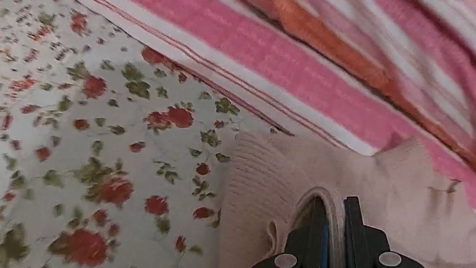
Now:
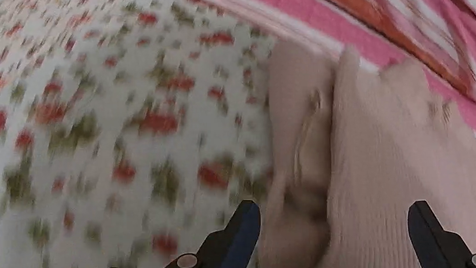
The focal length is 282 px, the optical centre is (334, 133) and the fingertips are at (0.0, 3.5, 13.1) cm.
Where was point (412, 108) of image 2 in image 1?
[410, 192]
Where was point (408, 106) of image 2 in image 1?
[405, 191]
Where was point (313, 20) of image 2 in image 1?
[301, 85]
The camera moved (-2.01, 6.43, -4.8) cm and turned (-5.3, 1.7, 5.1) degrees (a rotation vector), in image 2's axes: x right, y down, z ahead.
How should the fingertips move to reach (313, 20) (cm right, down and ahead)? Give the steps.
Match in image 1: (301, 85)
Lens distortion: too large to triangulate
Estimated depth ≈ 30.7 cm
Right of the camera ≈ -2.4 cm
Down from the camera ≈ -13.0 cm
Offset = (right, down, depth) - fingertips = (-2.4, -13.0, 30.7) - (0.0, 3.5, 13.1) = (-2.4, -16.5, 17.6) cm
Would closing now pinch that exact spot? no
